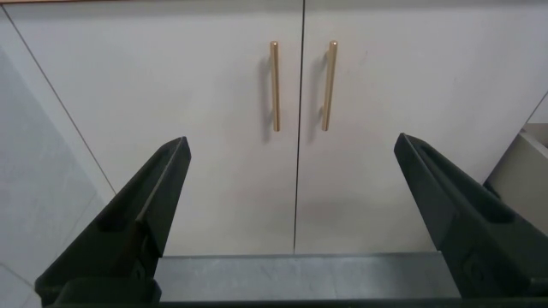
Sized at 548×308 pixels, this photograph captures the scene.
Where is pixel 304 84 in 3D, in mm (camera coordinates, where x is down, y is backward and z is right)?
(-122, -469, 50)

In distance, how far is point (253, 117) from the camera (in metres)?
0.52

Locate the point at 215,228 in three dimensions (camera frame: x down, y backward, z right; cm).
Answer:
(19.6, -76.9, -16.3)

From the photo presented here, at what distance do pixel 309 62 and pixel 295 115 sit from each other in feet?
0.34

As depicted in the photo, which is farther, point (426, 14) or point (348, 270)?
point (348, 270)

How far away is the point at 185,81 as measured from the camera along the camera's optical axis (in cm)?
46.2

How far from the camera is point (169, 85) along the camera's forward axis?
18.39 inches

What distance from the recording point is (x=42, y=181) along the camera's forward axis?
464mm

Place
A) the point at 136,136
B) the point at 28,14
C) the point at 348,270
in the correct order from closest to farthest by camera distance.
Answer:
the point at 28,14 < the point at 136,136 < the point at 348,270

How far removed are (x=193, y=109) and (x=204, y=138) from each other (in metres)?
0.07

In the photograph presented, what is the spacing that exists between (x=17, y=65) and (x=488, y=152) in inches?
35.26

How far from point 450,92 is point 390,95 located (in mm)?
108

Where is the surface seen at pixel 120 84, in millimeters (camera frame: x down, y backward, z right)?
(-122, -464, -258)

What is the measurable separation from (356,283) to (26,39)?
0.90m

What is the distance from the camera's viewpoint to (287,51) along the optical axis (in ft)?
1.41

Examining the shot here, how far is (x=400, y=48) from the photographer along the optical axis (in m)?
0.43

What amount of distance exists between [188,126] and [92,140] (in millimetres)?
199

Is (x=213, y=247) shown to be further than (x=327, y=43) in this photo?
Yes

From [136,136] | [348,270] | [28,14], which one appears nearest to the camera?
[28,14]

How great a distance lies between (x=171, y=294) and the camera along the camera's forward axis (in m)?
0.79

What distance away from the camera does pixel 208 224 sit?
2.474 feet

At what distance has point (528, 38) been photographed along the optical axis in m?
0.42

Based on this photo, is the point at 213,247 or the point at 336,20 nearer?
the point at 336,20
